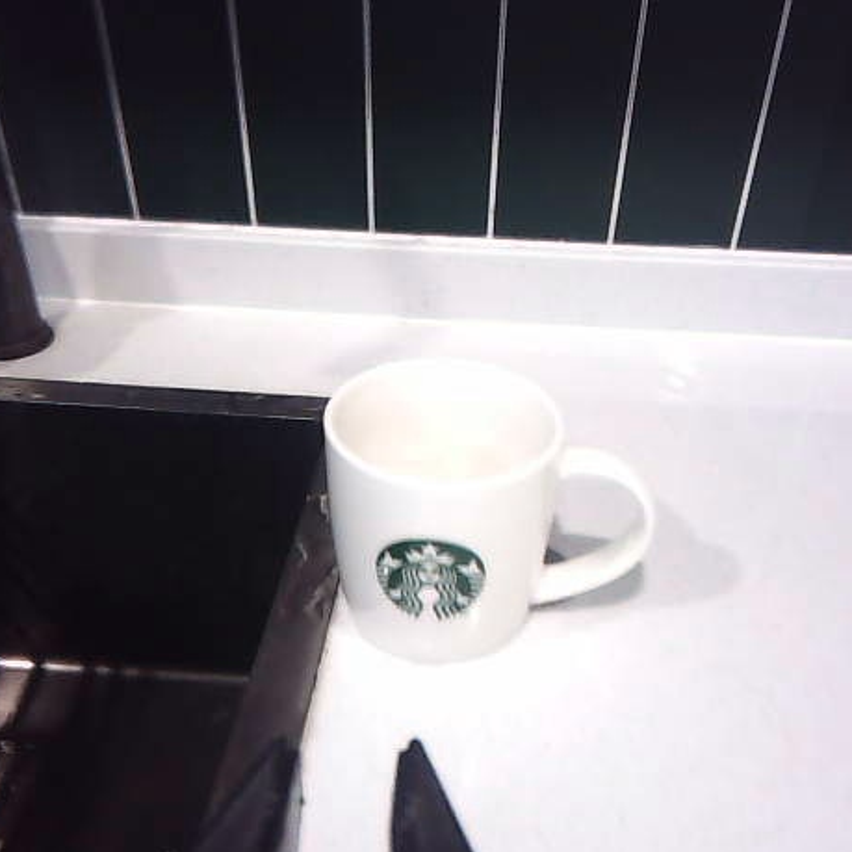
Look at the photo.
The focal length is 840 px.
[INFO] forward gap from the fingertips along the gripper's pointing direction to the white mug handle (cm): 19.8
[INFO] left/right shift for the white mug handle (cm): right by 6.1
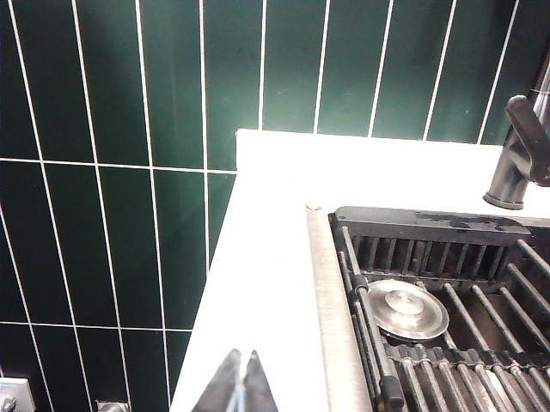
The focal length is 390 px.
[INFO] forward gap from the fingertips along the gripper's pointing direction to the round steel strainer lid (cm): 21.6
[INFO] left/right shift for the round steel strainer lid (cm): right by 12.9
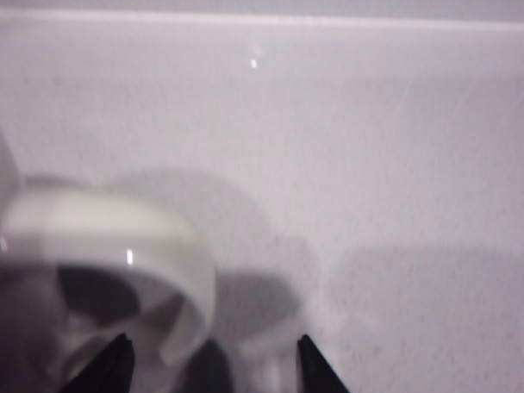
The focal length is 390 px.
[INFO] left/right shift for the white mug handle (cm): left by 3.0
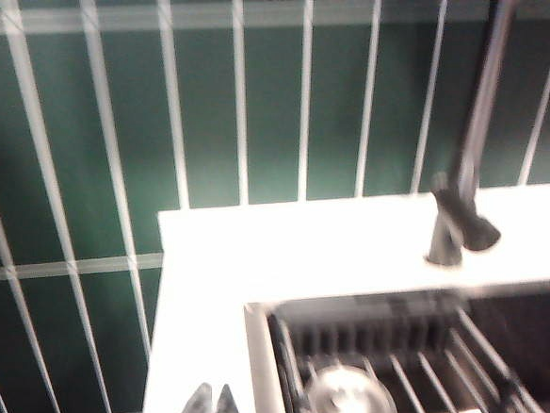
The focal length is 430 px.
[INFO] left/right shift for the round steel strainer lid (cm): right by 9.9
